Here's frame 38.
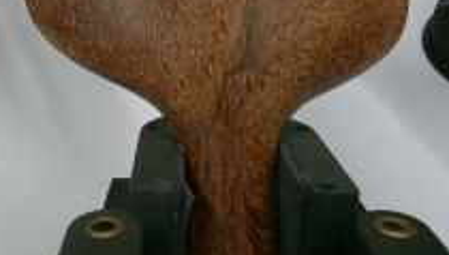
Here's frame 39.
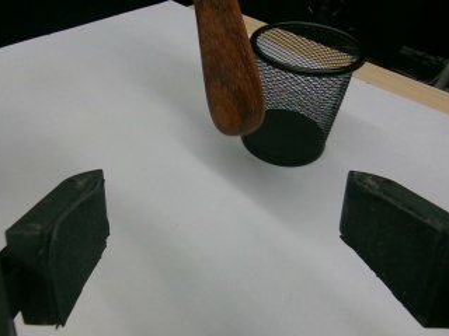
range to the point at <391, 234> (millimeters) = 78
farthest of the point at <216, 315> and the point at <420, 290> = point at <216, 315>
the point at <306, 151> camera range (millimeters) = 281
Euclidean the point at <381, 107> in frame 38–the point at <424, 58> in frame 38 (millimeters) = 49
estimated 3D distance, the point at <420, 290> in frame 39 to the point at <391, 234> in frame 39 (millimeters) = 13
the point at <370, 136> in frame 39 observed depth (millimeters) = 326
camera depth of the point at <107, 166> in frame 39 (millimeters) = 271
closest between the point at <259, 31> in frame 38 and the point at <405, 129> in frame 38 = point at <259, 31> in frame 38
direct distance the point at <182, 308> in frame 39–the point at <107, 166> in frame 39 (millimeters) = 145
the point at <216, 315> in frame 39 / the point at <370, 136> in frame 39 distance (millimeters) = 240
